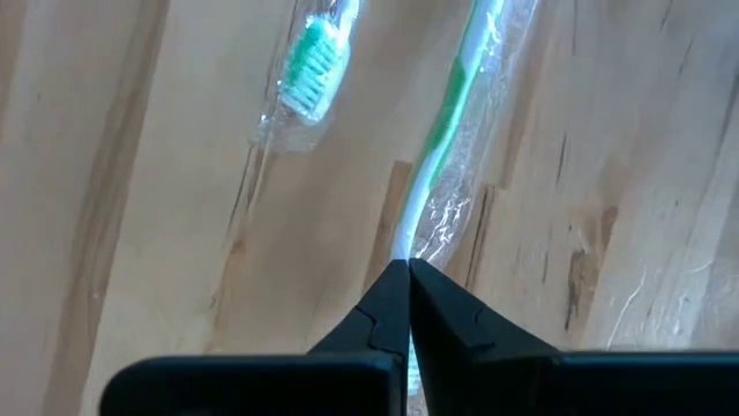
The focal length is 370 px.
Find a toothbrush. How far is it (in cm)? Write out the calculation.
Pixel: (319, 53)
Edges: (291, 48), (346, 67)
Span in pixels = √((346 − 291)² + (67 − 48)²) = 58 px
Real span ≈ 1.8 cm
Distance = focal length × real span / span in pixels = 370 × 1.8 / 58 = 11.5 cm
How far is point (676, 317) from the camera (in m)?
0.143
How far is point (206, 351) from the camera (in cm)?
13.2
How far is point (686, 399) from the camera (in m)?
0.036
